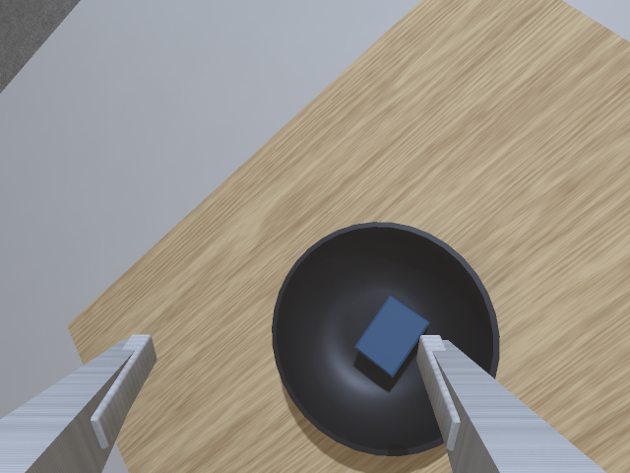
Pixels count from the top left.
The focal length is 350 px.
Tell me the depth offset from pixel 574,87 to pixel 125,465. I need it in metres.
0.045 m
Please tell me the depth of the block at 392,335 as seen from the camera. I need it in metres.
0.205 m
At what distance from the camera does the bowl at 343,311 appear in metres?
0.241 m
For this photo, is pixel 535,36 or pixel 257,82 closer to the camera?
Pixel 535,36
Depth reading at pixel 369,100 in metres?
0.270 m
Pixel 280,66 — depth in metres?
0.302 m
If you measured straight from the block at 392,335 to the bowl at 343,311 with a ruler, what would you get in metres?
0.044 m
